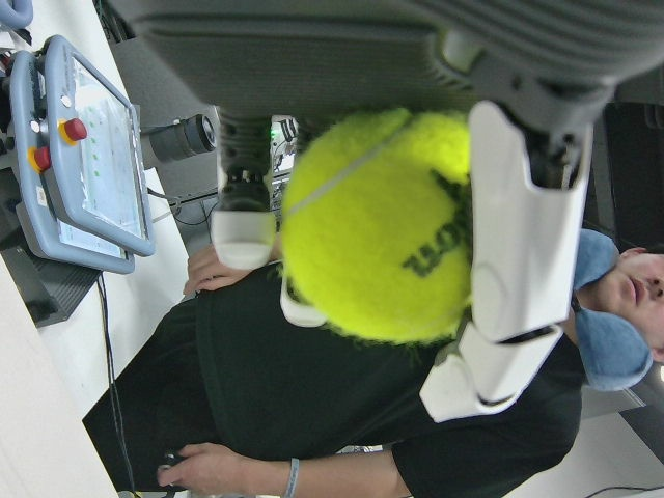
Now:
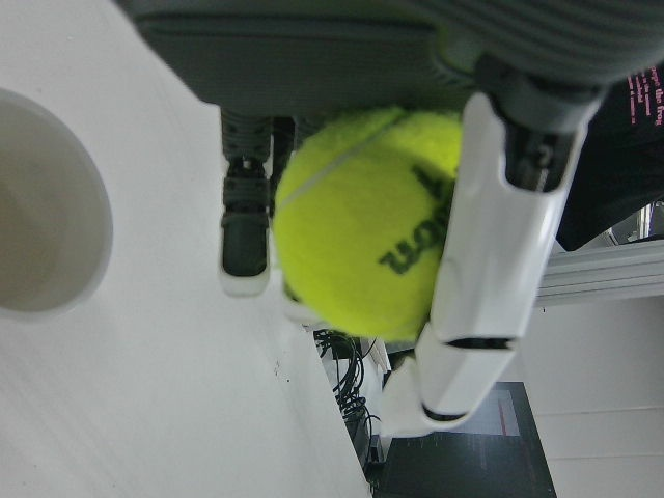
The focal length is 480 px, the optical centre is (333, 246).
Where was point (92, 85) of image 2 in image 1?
out of view
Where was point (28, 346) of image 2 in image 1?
out of view
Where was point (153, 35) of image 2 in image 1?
on the gripper
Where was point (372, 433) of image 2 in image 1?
out of view
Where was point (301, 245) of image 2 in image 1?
moved
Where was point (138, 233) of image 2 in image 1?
out of view
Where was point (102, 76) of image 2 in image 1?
out of view
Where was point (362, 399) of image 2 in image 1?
out of view
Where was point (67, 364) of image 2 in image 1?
out of view
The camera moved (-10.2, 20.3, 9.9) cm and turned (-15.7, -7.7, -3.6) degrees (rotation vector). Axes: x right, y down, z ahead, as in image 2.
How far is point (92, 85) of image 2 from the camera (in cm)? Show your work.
Same point in image 1: out of view, so can't triangulate
Depth by eye ≈ 36.2 cm
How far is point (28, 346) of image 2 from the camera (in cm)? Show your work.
Same point in image 1: out of view, so can't triangulate
Depth by eye ≈ 28.1 cm
